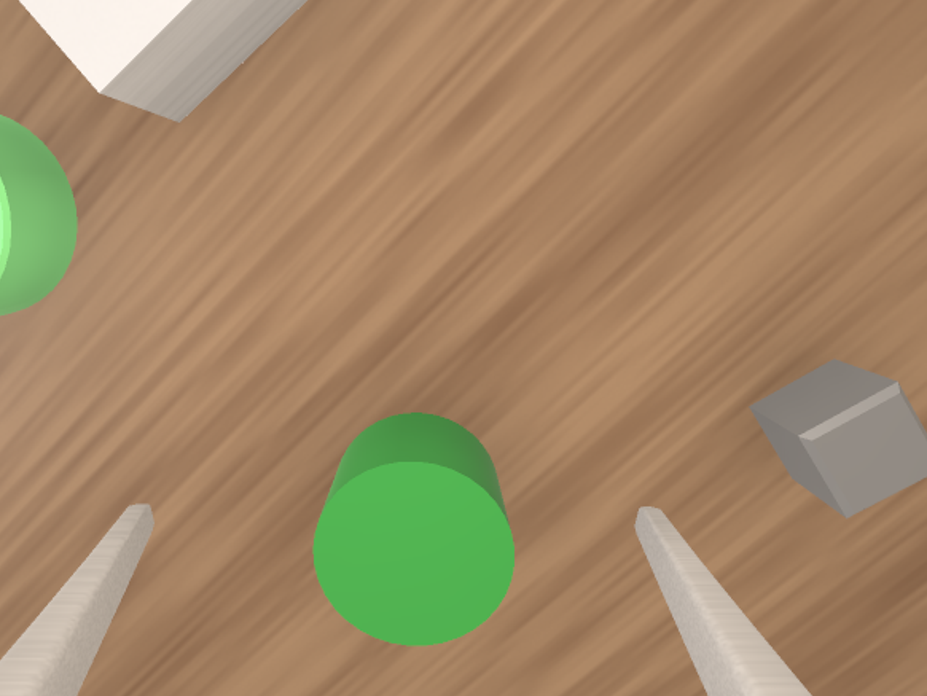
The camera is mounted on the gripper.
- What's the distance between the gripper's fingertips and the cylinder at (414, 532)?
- 5 millimeters
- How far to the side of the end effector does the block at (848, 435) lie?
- Right: 86 millimeters
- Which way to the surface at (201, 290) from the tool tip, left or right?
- Left
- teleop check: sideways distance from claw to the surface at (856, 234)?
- Right: 98 millimeters
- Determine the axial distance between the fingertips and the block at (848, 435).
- 5 millimeters
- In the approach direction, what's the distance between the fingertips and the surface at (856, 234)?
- 35 millimeters
